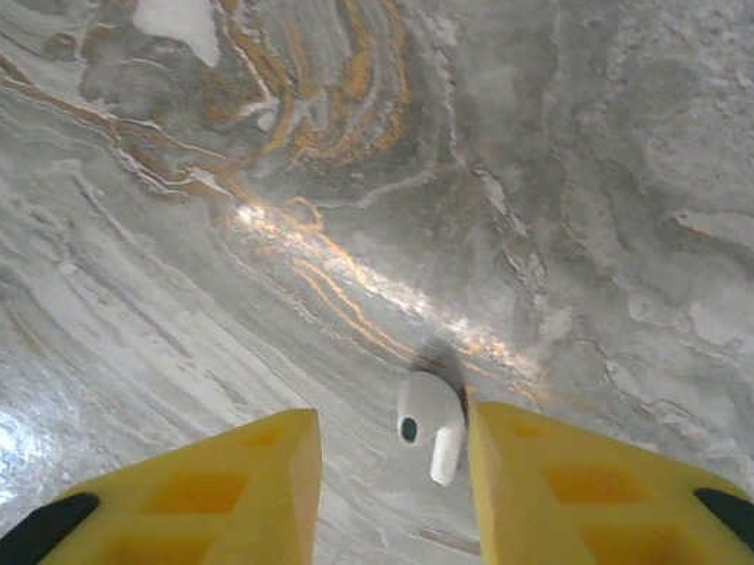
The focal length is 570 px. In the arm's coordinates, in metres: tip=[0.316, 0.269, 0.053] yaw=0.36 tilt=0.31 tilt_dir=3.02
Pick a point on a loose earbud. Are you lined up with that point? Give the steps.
Loose earbud: at (426, 427)
Spot straight below the gripper: (439, 325)
Error right in the image ~ 0.000 m
Error up in the image ~ -0.019 m
Image right, in the arm's axes = (cos(yaw), sin(yaw)) = (cos(0.36), sin(0.36)) = (0.936, 0.352)
Image up, in the arm's axes = (-sin(yaw), cos(yaw)) = (-0.352, 0.936)
Move = error right * image right + error up * image up = 0.000 * (0.936, 0.352) + (-0.019) * (-0.352, 0.936) = (0.007, -0.018) m
Target = tip + move = (0.316, 0.269) + (0.007, -0.018) = (0.323, 0.251) m
Distance to move = sqrt(0.007**2 + (-0.018)**2) = 0.019 m
Lined up (within 0.02 m)? 0.019 < 0.02, so yes
